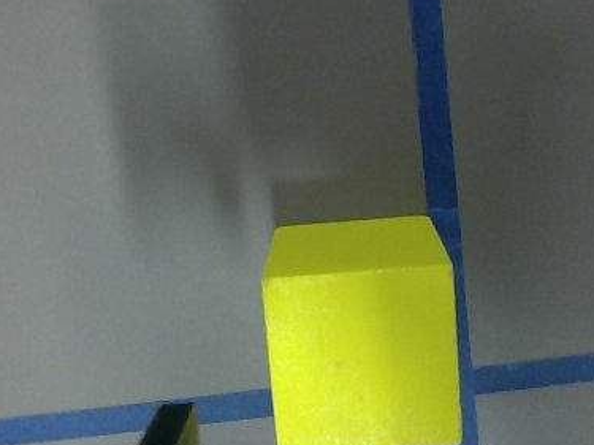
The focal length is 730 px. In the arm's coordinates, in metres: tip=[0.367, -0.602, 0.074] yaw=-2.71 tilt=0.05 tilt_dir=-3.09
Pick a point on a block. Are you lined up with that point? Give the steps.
Block: at (361, 358)
Going straight down, the gripper lands at: (397, 358)
Gap right in the image ≈ -0.009 m
Gap up in the image ≈ 0.001 m
Image right, in the arm's axes = (cos(yaw), sin(yaw)) = (cos(-2.71), sin(-2.71)) = (-0.908, -0.418)
Image up, in the arm's axes = (-sin(yaw), cos(yaw)) = (0.418, -0.908)
Move = gap right × image right + gap up × image up = -0.009 × (-0.908, -0.418) + 0.001 × (0.418, -0.908) = (0.009, 0.003) m
Target = tip + move = (0.367, -0.602) + (0.009, 0.003) = (0.376, -0.599) m
Length of the move = √(0.009² + 0.003²) = 0.009 m
Lined up (within 0.02 m)? 0.009 < 0.02, so yes
